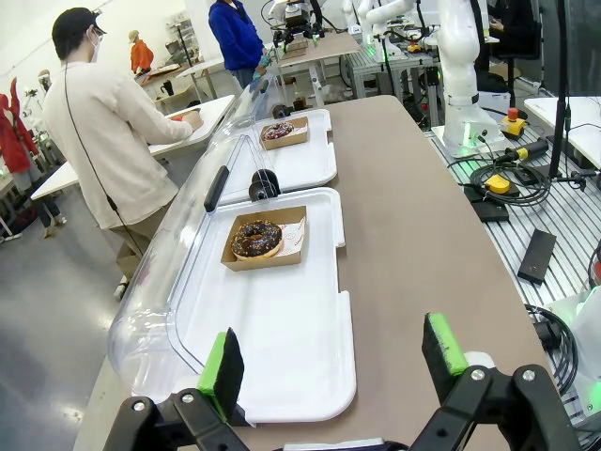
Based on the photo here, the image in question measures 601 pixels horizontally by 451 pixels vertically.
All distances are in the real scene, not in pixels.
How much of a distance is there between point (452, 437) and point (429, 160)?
0.733 metres

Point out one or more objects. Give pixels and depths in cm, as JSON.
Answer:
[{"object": "chocolate donut", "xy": [255, 240], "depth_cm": 58.9}]

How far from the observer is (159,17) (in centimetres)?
362.4

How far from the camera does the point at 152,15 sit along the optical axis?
3583 mm

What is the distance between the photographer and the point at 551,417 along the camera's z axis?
2.37 inches

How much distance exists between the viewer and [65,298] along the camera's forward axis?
213.1 centimetres

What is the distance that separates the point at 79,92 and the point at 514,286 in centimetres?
113.0

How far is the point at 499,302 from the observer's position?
0.409 m

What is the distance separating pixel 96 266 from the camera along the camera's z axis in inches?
92.37

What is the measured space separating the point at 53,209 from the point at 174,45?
2619 mm

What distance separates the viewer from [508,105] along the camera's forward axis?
1940mm

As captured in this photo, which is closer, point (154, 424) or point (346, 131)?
point (154, 424)

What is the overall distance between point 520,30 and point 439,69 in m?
1.002

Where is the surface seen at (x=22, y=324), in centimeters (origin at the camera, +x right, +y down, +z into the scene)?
(-221.7, 74.9, 198.8)

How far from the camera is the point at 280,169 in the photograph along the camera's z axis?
820mm

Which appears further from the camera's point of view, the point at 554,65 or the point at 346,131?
the point at 554,65

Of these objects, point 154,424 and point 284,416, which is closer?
point 154,424

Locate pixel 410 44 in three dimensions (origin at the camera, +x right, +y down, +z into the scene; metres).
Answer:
(0.881, -1.478, 2.332)
